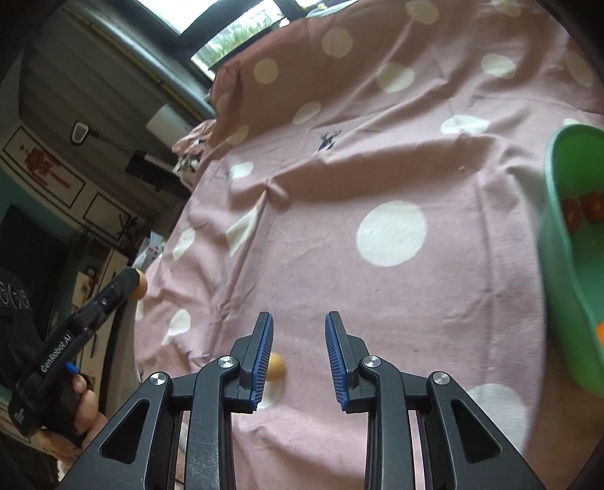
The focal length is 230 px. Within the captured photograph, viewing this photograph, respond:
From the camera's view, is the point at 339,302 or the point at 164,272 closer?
the point at 339,302

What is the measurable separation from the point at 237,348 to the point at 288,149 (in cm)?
36.4

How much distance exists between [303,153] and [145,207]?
2.10 meters

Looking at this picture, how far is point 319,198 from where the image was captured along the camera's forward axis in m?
0.27

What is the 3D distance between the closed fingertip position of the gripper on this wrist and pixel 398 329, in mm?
80

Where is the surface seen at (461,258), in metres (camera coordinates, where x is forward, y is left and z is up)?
(0.146, -0.121, 0.000)

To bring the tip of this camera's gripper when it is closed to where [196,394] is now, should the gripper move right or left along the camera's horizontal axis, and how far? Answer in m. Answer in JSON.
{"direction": "left", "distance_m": 0.034}

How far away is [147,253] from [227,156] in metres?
0.65

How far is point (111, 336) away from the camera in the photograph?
1468mm

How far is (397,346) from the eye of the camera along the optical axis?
0.505 ft

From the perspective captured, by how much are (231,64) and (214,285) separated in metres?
0.56

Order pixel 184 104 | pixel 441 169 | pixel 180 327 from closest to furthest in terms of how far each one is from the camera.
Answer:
pixel 441 169
pixel 180 327
pixel 184 104

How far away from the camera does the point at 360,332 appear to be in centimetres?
17.6

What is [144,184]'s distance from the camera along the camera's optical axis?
158.6 cm

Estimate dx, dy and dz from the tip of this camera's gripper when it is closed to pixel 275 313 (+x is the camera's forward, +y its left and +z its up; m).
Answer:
(0.103, 0.027, -0.019)

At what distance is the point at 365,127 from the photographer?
261 mm

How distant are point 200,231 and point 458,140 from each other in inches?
16.26

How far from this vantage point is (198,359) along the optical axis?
0.21 m

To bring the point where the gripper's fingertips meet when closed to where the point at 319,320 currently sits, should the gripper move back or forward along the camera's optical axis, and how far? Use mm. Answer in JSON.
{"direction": "forward", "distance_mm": 73}

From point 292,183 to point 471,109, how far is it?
27.6cm

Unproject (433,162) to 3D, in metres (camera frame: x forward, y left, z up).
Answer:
(0.186, -0.129, 0.094)

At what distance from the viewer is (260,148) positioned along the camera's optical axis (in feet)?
1.42

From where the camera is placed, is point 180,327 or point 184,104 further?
point 184,104

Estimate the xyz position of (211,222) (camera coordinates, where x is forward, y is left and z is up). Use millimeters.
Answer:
(366, 149, 60)

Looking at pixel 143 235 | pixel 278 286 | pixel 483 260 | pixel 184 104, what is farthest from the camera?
pixel 143 235

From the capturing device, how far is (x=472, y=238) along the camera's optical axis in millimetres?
144

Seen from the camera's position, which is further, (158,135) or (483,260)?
(158,135)
